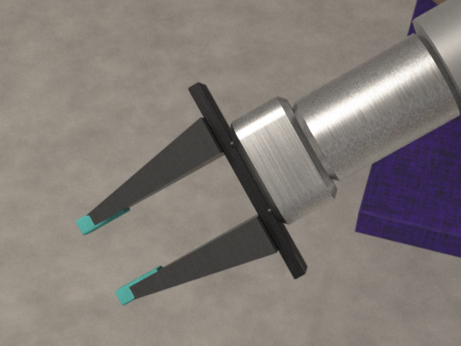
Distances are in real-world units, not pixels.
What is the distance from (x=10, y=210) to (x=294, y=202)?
4.380 ft

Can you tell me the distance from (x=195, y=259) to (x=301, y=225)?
1.28 meters

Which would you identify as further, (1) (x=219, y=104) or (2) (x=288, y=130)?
(1) (x=219, y=104)

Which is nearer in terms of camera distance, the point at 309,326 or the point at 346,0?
the point at 309,326

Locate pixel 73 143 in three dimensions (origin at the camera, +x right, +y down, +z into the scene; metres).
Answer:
(-0.279, -0.053, 1.839)

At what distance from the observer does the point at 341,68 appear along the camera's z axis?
78.71 inches

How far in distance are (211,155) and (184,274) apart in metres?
0.06

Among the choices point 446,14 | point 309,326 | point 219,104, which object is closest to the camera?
point 446,14

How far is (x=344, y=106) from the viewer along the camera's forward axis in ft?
1.46

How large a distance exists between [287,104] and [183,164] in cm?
5.3

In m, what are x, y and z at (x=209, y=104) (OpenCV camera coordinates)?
(-0.009, -0.030, 0.459)

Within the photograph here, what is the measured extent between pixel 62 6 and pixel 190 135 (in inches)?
67.13

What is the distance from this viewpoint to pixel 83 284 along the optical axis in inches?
64.31

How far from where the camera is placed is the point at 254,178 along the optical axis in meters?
0.46

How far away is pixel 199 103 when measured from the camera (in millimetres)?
460

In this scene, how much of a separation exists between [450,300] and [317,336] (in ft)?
0.75

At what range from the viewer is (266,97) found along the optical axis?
6.354 feet

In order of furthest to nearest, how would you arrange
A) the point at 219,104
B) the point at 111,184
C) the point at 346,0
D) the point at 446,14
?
1. the point at 346,0
2. the point at 219,104
3. the point at 111,184
4. the point at 446,14

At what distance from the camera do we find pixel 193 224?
5.656 feet

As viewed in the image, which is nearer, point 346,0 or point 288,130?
point 288,130

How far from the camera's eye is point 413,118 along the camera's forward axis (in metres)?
0.44

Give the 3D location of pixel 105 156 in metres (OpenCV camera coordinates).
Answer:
(-0.219, -0.030, 1.821)

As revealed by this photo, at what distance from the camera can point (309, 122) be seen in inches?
17.59
